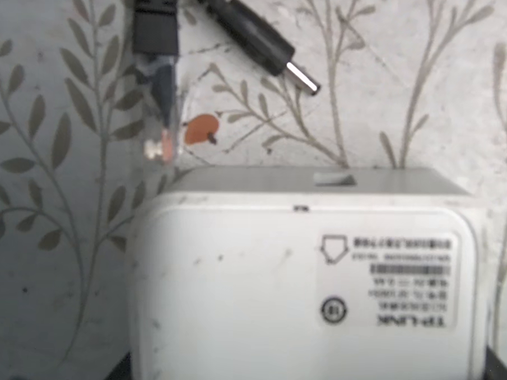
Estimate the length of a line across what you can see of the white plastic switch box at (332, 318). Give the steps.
Real size: about 6.3 cm
Opposite edges: (130, 318), (486, 318)
Size in the image = 486 - 130 = 356 px
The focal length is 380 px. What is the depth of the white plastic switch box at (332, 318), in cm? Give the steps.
Depth = focal length * real size / size in the image = 380 * 6.3 / 356 = 6.7 cm
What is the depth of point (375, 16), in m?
0.089
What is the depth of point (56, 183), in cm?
9.5
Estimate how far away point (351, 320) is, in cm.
6.6
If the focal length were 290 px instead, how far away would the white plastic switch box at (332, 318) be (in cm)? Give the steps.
Depth = focal length * real size / size in the image = 290 * 6.3 / 356 = 5.1 cm
